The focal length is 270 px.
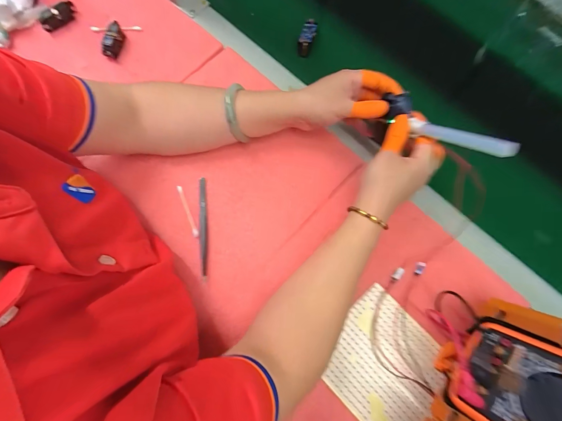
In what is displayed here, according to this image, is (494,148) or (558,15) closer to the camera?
(494,148)

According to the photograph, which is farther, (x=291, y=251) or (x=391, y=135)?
(x=291, y=251)

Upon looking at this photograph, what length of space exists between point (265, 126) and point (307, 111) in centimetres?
5.5

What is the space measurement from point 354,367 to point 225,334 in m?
0.155

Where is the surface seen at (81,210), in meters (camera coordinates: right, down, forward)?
(-0.173, 0.000, 0.234)

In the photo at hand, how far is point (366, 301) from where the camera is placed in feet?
1.079

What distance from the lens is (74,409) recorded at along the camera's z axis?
133 mm

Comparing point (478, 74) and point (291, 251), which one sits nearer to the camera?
point (291, 251)

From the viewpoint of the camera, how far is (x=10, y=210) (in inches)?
6.45

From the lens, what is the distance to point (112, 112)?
0.986 ft

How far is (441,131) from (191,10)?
1.356 feet

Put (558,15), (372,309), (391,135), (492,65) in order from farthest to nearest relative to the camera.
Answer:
1. (492,65)
2. (558,15)
3. (372,309)
4. (391,135)

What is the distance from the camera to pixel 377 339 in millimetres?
320

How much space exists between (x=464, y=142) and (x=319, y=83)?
0.548ft

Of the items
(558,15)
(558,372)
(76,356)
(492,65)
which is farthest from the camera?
(492,65)

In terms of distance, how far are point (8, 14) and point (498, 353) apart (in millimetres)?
729

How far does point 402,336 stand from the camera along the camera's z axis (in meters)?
0.320

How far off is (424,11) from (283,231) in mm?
435

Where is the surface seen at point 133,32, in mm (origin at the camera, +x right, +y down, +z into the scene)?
(-223, -269, 406)

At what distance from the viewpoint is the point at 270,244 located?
13.60 inches

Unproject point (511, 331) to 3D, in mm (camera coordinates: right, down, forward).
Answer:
(213, 112, 248)

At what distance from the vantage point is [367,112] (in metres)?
0.311

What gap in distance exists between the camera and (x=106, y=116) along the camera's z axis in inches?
11.82
